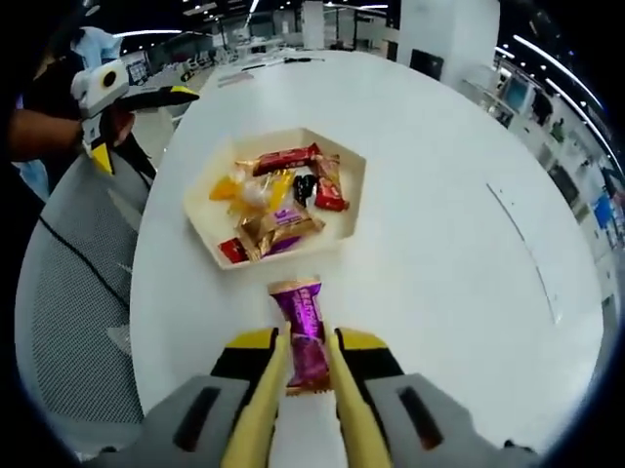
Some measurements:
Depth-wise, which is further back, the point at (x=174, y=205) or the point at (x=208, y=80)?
The point at (x=208, y=80).
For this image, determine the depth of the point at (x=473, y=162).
28.7 centimetres.
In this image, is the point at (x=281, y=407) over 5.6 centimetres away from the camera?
Yes.
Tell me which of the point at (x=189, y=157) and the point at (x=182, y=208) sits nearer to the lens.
The point at (x=182, y=208).
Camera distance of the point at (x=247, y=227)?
17.2 centimetres.
